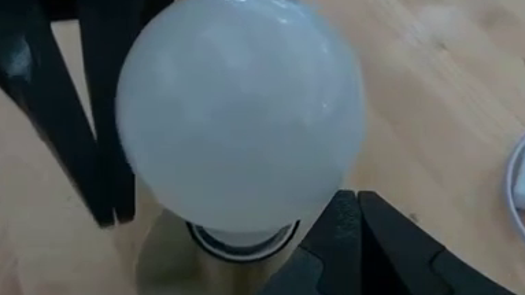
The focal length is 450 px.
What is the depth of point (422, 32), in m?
0.35
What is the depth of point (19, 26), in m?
0.11
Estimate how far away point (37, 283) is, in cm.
20.5
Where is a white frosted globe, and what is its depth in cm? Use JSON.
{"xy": [240, 103], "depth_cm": 9.7}
